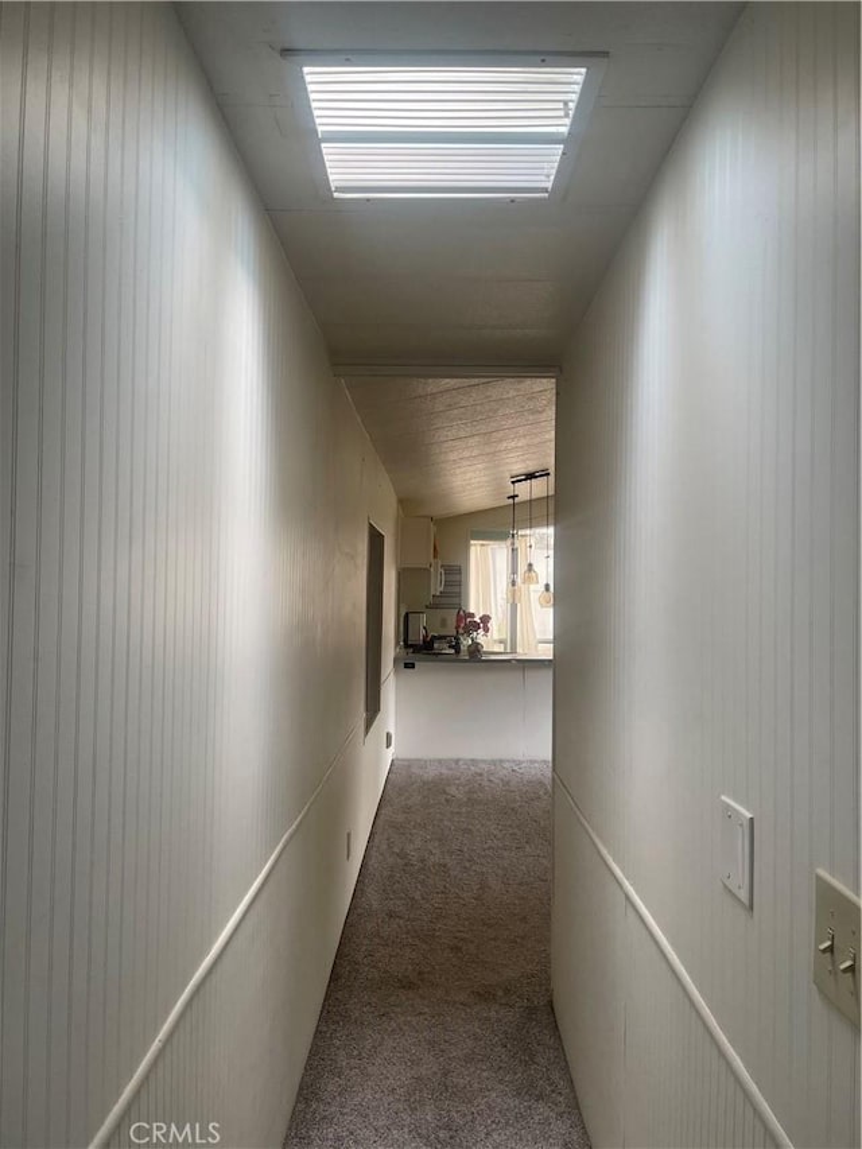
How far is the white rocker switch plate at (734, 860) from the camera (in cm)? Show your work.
Endpoints: (721, 795), (749, 911)
Real span ≈ 17.3 cm
Span in pixels = √((749 − 721)² + (911 − 795)²) = 119 px
Focal length ≈ 660 px
Depth = focal length × real span ÷ span in pixels = 660 × 17.3 ÷ 119 = 95.9 cm
